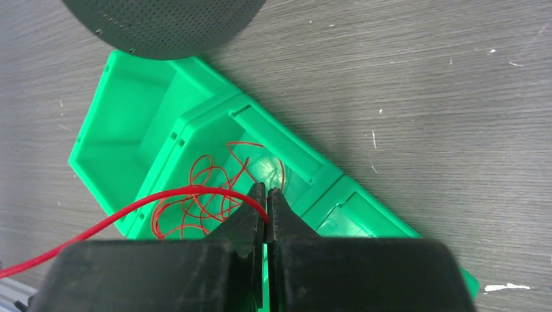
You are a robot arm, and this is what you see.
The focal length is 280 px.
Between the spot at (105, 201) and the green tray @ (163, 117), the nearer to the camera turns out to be the spot at (105, 201).
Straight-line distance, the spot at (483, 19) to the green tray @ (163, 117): 331 mm.
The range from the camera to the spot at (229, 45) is 306 mm.
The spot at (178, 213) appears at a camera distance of 307 mm.
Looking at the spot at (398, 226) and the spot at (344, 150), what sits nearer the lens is the spot at (398, 226).
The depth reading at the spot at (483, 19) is 209 mm.
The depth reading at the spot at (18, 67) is 502 mm.
